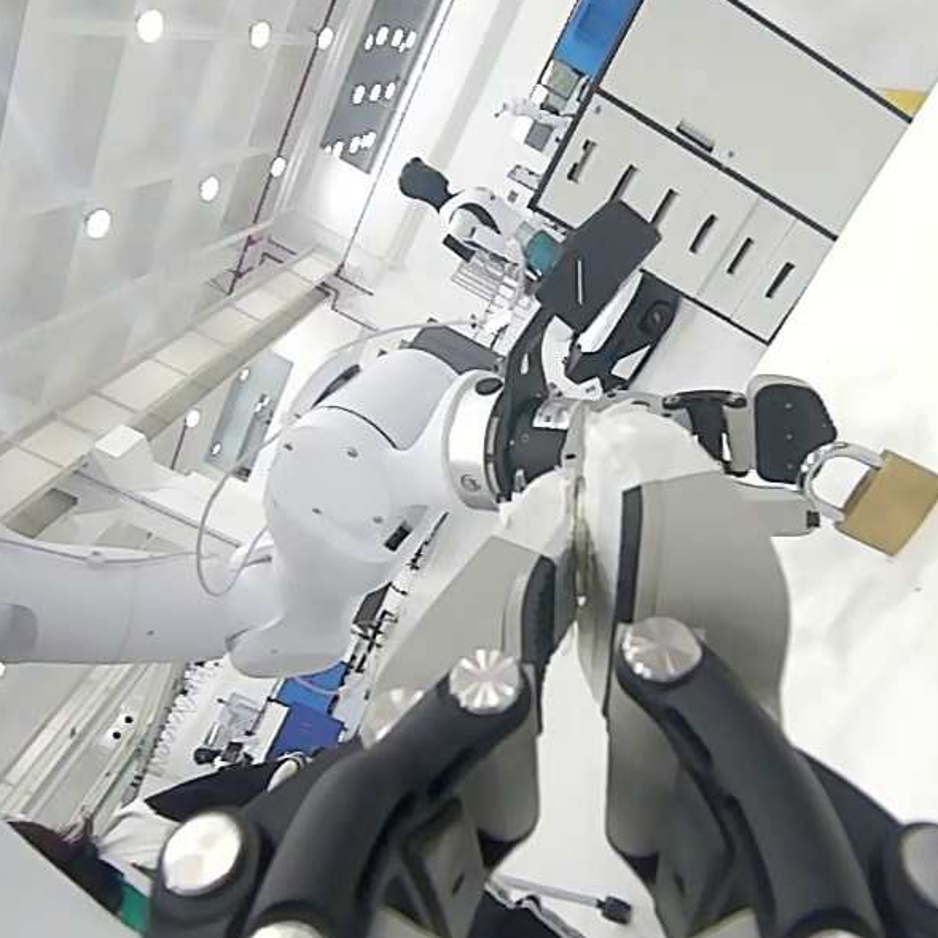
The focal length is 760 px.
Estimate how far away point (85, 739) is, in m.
4.712
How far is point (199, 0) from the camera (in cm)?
466.5
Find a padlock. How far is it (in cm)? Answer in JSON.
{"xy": [895, 499], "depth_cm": 35.3}
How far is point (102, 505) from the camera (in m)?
5.384
